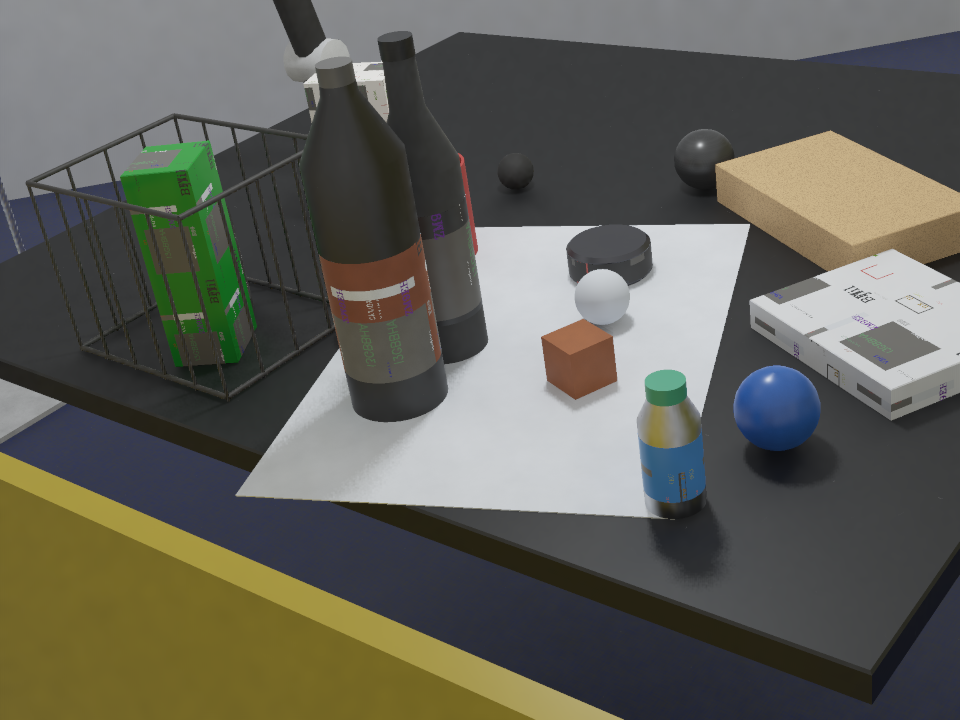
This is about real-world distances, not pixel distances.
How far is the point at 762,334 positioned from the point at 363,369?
362 millimetres

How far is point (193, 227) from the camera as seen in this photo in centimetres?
126.3

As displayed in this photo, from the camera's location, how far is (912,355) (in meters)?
1.116

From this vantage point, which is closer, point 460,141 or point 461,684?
point 461,684

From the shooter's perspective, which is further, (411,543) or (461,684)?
(411,543)

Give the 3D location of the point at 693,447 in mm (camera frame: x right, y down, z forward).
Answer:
(155, 64, 994)

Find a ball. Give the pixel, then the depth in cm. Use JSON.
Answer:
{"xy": [602, 297], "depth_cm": 126.2}

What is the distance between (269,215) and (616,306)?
0.557m

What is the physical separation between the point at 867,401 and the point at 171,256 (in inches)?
25.24

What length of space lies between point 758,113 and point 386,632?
3.884 feet

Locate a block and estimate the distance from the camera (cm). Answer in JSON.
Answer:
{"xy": [579, 358], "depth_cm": 117.0}

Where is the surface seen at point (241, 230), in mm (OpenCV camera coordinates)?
(-283, -154, 1625)

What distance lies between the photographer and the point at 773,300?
1229 millimetres

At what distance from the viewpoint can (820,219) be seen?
1.324m

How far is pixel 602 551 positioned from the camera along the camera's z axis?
1.000m

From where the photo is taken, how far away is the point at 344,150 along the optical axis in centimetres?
108.2

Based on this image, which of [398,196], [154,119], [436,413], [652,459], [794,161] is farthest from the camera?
[154,119]

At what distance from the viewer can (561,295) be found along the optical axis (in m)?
1.360

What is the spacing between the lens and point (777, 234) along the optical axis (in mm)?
1396
